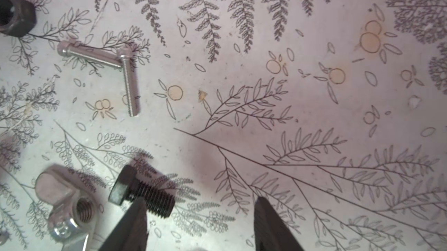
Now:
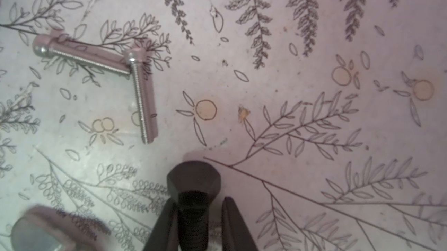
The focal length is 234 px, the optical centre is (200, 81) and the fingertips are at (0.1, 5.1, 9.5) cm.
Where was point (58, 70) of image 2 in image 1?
[73, 66]
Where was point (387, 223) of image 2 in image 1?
[318, 181]
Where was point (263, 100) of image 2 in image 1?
[216, 85]
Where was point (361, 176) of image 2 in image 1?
[294, 143]
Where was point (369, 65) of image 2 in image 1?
[293, 58]
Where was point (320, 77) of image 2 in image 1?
[258, 67]
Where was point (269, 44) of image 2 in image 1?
[219, 44]
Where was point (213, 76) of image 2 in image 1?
[180, 68]
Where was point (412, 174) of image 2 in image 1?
[334, 141]
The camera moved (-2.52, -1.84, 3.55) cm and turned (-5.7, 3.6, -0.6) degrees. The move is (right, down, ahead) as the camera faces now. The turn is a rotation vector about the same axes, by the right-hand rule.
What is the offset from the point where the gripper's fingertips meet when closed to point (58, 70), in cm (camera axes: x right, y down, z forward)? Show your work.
Match in image 1: (73, 66)
Lens distortion: small
Corrected for the turn = (73, 66) rotated by (5.7, -3.6, 0.6) degrees = (52, 40)
Parallax in y = 40 - 70 = -30 px
Pixels from centre = 40 - 81 = -41 px
Depth = (focal length · move down - pixels from centre · move ahead) / parallax = (234 · (-1.84) - (-41) · 3.55) / (-30) = (-430.56 - (-145.55)) / (-30) = -285.01 / (-30) = 9.5 cm
Right of the camera = (x - centre x) · depth / focal length = (58 - 200) · 9.5 / 234 = -5.8 cm
Down from the camera = (y - centre y) · depth / focal length = (70 - 81) · 9.5 / 234 = -0.4 cm
From the fingertips = (right, down, depth) - fingertips = (-5.8, -0.4, 9.5) - (0.1, 5.1, 9.5) = (-5.9, -5.5, 0.0) cm
Between the fingers? no
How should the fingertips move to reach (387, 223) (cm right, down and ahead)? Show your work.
Match in image 1: (318, 181)
Lens distortion: small
Corrected for the turn = (318, 181) rotated by (5.7, -3.6, 0.6) degrees = (295, 153)
Parallax in x = 295 - 387 = -92 px
Pixels from centre = 295 - 200 = 95 px
Depth = (focal length · move right - pixels from centre · move ahead) / parallax = (234 · (-2.52) - 95 · 3.55) / (-92) = (-589.68 - 337.25) / (-92) = -926.93 / (-92) = 10.1 cm
Right of the camera ≈ 8.1 cm
Down from the camera ≈ 5.8 cm
From the fingertips = (right, down, depth) - fingertips = (8.1, 5.8, 10.1) - (0.1, 5.1, 9.5) = (8.0, 0.7, 0.6) cm
Between the fingers? no
